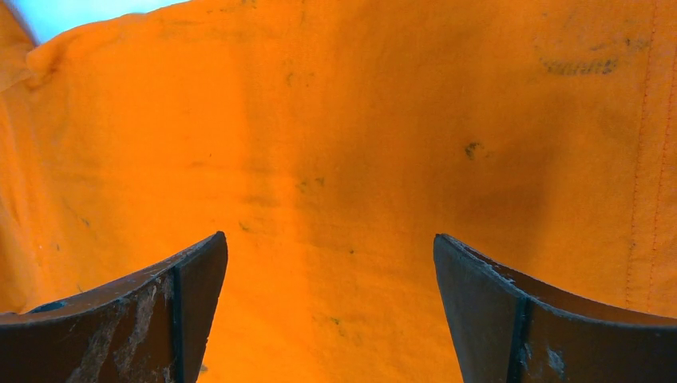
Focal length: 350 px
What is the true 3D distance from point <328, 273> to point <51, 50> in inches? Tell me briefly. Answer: I'd say 10.4 inches.
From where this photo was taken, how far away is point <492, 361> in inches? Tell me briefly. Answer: That's 3.7 inches.
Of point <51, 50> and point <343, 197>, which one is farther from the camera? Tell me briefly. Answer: Point <51, 50> is further away.
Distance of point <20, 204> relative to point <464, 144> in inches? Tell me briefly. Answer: About 16.4 inches.
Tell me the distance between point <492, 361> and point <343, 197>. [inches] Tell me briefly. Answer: 4.1 inches or so.
